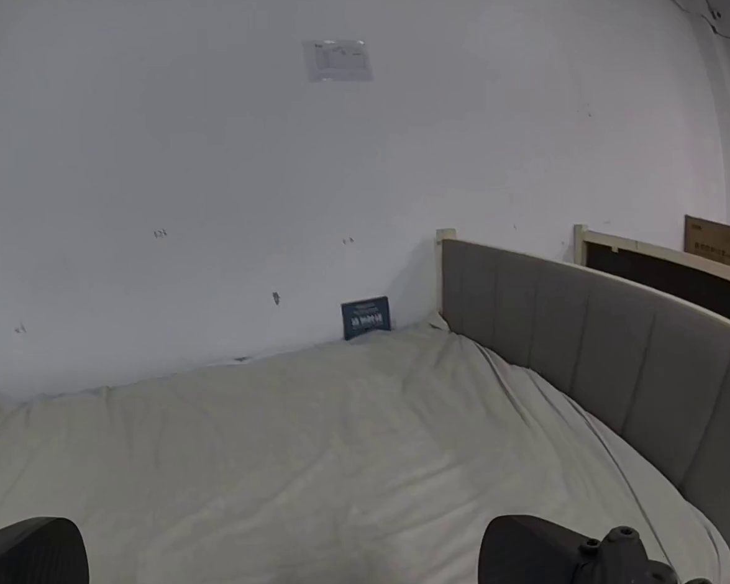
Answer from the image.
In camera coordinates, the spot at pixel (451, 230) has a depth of 124.0cm.
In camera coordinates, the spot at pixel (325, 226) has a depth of 116.4cm.
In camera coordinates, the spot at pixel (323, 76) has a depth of 105.5cm.
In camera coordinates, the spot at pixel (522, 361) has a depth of 84.2cm.
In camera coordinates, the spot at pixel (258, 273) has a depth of 111.6cm.
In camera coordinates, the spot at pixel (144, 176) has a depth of 92.4cm.
